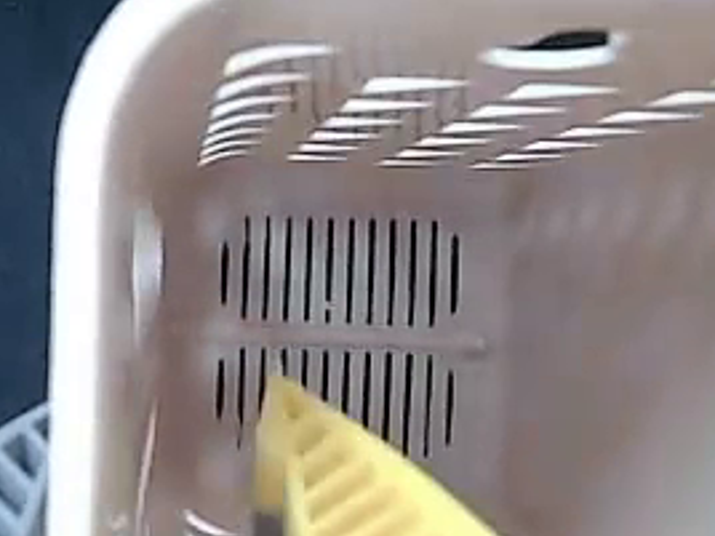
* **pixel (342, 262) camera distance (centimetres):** 24
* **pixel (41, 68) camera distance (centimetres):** 25
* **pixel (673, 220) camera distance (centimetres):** 19
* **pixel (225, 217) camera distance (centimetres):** 24
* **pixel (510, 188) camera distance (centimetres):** 25
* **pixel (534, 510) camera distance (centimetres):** 23
